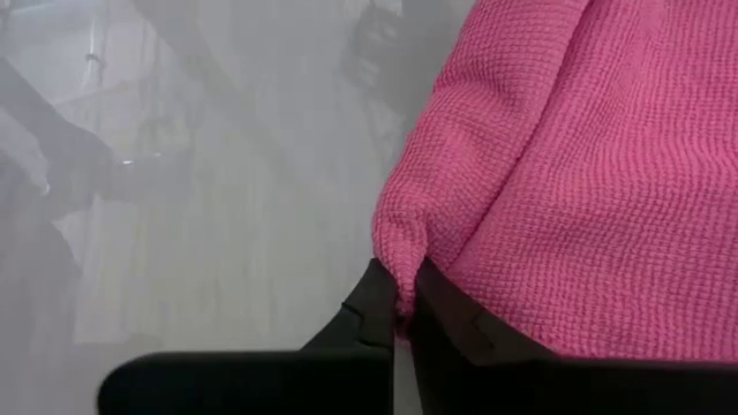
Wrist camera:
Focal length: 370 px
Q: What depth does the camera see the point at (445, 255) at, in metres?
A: 0.108 m, roughly.
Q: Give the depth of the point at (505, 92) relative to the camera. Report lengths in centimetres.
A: Depth: 11.3 cm.
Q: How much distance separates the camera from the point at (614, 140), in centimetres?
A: Around 11.7 cm.
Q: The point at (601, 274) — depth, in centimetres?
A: 10.2 cm, roughly.
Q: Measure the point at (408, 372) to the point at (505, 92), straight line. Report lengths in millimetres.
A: approx 85 mm
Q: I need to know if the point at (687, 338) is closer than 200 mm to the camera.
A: Yes.
